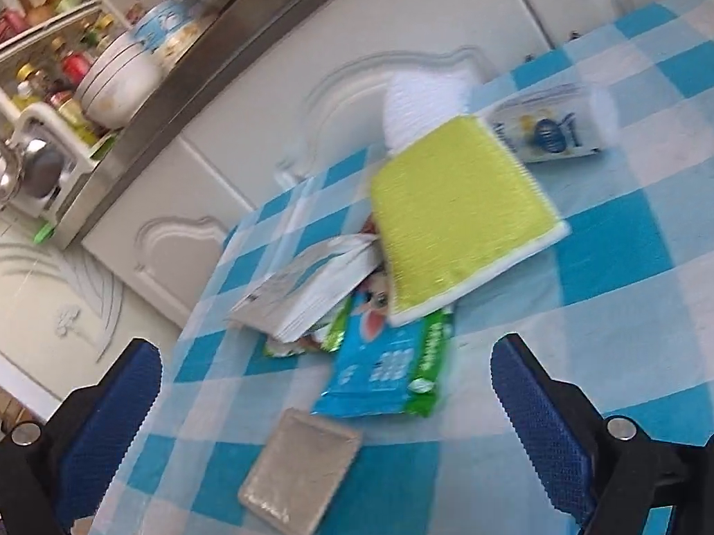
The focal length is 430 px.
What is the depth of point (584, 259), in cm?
17.6
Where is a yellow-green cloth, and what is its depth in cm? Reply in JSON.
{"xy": [459, 211], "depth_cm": 20.3}
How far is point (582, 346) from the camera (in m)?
0.15
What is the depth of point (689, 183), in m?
0.15
